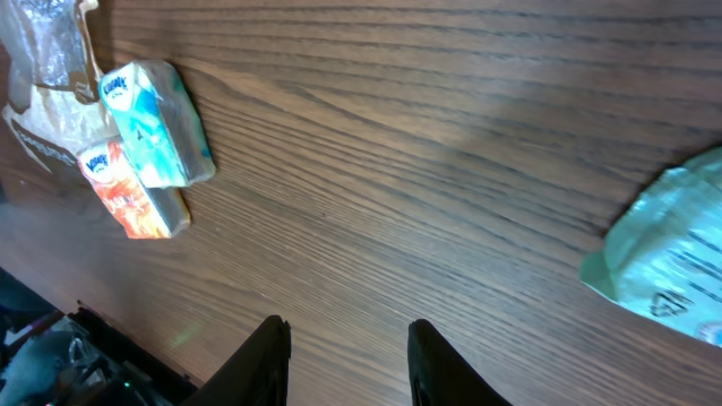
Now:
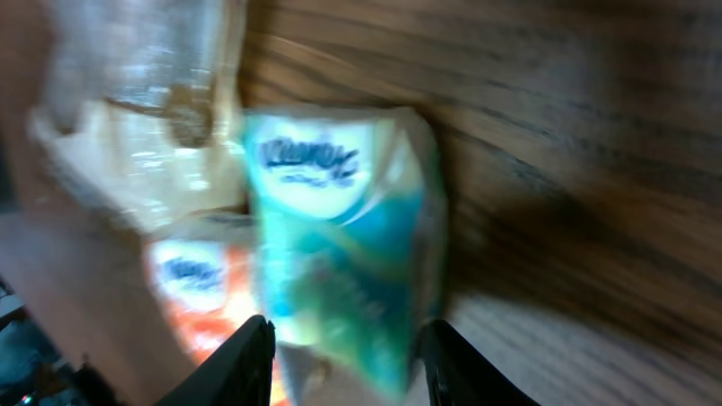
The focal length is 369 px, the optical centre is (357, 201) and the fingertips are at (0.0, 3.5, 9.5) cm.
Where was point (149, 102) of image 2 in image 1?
[60, 83]
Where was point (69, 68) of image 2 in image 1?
[17, 75]
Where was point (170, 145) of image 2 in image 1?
[77, 105]
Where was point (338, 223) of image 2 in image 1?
[132, 108]
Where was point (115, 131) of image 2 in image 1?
[47, 102]
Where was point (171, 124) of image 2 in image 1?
[74, 93]
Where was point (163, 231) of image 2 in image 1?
[83, 148]
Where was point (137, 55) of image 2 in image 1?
[50, 60]
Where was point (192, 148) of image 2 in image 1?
[89, 104]
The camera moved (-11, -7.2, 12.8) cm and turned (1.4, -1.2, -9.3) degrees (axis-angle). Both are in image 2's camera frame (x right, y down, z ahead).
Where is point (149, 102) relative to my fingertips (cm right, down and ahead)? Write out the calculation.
Same point in image 1: (60, 83)
Lens distortion: small
Without the rotation = (60, 83) rotated by (-1.4, 1.2, 9.3) degrees = (97, 50)
Parallax in x = 97 - 149 = -52 px
Pixels from centre = 97 - 357 = -260 px
Depth = (focal length * move right - pixels from centre * move ahead) / parallax = (369 * (-11) - (-260) * 12.8) / (-52) = (-4059 - (-3328)) / (-52) = -731 / (-52) = 14.1 cm
Right of the camera = (x - centre x) * depth / focal length = (149 - 357) * 14.1 / 369 = -7.9 cm
Down from the camera = (y - centre y) * depth / focal length = (102 - 201) * 14.1 / 369 = -3.8 cm
Offset = (right, down, depth) - fingertips = (-7.9, -3.8, 14.1) - (0.0, 3.5, 9.5) = (-7.9, -7.3, 4.6) cm
Is that point where the fingertips would close? no
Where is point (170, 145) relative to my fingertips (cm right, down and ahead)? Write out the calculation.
Same point in image 1: (77, 105)
Lens distortion: small
Without the rotation = (77, 105) rotated by (-1.4, 1.2, 9.3) degrees = (109, 74)
Parallax in y = 74 - 145 = -71 px
Pixels from centre = 74 - 201 = -127 px
Depth = (focal length * move down - pixels from centre * move ahead) / parallax = (369 * (-7.2) - (-127) * 12.8) / (-71) = (-2656.8 - (-1625.6)) / (-71) = -1031.2 / (-71) = 14.5 cm
Right of the camera = (x - centre x) * depth / focal length = (170 - 357) * 14.5 / 369 = -7.3 cm
Down from the camera = (y - centre y) * depth / focal length = (145 - 201) * 14.5 / 369 = -2.2 cm
Offset = (right, down, depth) - fingertips = (-7.3, -2.2, 14.5) - (0.0, 3.5, 9.5) = (-7.3, -5.7, 5.0) cm
Is that point where the fingertips would close? no
